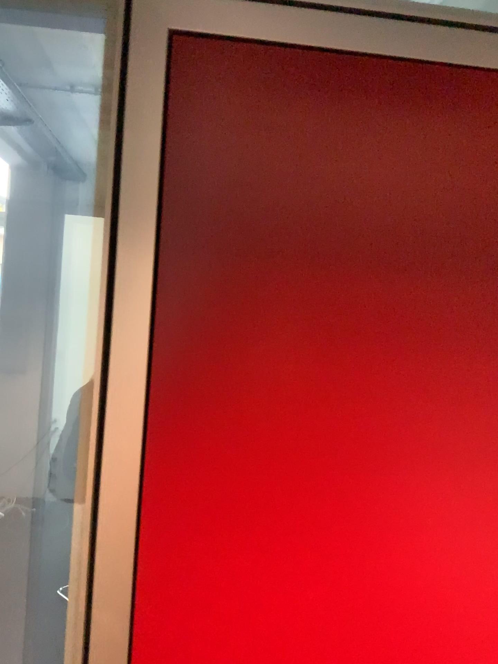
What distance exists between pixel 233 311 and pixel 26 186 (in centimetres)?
184

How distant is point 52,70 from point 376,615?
10.2 ft

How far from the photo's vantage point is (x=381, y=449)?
752 millimetres

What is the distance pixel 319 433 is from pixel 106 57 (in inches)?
22.9

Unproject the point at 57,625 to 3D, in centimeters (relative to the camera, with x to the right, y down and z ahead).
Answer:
(-109, 172, 315)

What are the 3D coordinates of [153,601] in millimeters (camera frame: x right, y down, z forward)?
(-125, 366, 727)

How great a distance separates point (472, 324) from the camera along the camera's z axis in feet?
2.50

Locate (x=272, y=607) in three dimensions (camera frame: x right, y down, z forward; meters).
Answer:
(0.03, 0.38, 0.74)

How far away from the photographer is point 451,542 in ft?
2.51

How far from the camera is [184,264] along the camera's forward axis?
725 mm

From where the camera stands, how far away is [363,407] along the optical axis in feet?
2.46

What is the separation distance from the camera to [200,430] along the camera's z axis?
0.73 meters

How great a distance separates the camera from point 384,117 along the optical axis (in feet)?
2.45

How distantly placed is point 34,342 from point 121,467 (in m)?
1.71

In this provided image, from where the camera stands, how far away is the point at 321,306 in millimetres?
742

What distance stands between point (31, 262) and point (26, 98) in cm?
163

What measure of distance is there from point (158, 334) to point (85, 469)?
20 centimetres

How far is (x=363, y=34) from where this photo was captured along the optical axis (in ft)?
2.44
